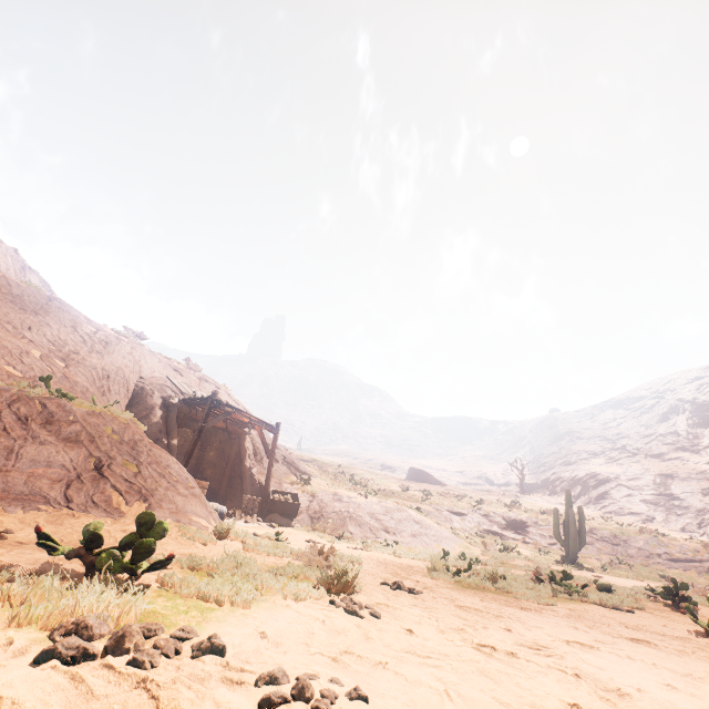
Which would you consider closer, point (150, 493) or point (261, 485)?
point (150, 493)

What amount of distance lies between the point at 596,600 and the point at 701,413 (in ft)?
268

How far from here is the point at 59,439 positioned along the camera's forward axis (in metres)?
7.74

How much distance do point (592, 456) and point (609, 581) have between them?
5966cm

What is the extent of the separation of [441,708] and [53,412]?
9.66 metres

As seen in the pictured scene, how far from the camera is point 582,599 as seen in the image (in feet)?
25.0

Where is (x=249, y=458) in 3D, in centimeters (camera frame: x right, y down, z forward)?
(-580, 574, 1966)

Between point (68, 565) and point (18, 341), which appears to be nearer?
point (68, 565)

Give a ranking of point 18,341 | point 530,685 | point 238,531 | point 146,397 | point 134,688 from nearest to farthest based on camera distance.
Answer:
1. point 134,688
2. point 530,685
3. point 238,531
4. point 18,341
5. point 146,397

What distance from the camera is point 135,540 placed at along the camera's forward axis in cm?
345

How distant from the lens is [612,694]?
2436 millimetres

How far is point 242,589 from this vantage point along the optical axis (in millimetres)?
3387

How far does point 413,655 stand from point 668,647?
12.6ft

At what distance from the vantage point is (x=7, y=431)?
280 inches

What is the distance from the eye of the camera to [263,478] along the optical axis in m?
20.1

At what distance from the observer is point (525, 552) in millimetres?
23438

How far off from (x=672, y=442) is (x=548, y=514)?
152 ft

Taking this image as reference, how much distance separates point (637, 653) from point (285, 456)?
2182 cm

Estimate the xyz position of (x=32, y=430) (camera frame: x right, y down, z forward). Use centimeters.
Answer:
(-684, 161, 754)

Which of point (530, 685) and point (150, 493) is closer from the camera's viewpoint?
point (530, 685)

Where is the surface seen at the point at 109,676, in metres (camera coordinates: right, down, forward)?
(-1.14, 1.49, 1.65)

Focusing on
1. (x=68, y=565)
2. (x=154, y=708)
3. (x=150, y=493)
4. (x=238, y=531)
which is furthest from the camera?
(x=238, y=531)

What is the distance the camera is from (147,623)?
2227mm
